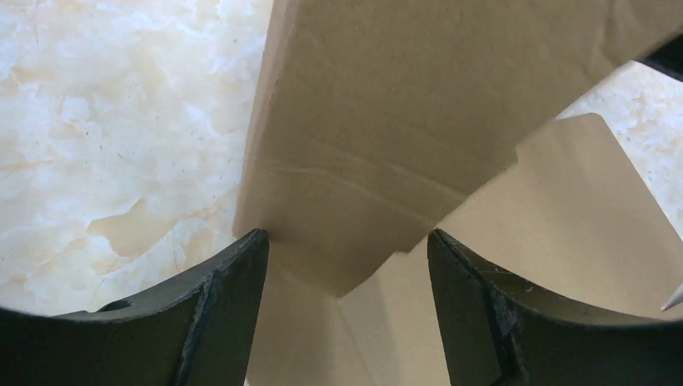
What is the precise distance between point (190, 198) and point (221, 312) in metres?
0.132

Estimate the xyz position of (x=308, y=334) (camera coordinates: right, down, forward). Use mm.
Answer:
(-18, 80, 202)

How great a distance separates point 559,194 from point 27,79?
378mm

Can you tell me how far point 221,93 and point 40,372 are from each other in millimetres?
216

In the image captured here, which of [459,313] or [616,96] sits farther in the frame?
[616,96]

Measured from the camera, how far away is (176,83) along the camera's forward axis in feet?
0.755

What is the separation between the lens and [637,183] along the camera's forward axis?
33.6cm

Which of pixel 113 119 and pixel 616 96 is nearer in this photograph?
pixel 113 119

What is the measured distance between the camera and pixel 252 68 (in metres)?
0.251

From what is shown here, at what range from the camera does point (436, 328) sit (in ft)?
0.735

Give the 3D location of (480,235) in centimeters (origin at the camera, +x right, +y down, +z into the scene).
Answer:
(10.1, 3.0, 25.9)

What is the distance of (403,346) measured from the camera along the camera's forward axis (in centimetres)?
21.4

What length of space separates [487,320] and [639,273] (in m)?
0.307

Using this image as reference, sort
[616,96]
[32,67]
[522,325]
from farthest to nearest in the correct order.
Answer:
[616,96] > [32,67] > [522,325]

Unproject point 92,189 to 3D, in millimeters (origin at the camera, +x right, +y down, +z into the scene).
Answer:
(-136, -2, 196)

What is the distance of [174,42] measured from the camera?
0.239 m

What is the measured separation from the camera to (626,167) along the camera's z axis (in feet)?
1.110

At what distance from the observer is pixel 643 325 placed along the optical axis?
0.040m

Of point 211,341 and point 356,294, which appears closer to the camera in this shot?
point 211,341

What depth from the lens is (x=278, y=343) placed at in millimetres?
196

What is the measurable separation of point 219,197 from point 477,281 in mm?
166

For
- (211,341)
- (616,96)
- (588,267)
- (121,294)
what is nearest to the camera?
(211,341)

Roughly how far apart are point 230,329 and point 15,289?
14.4 cm
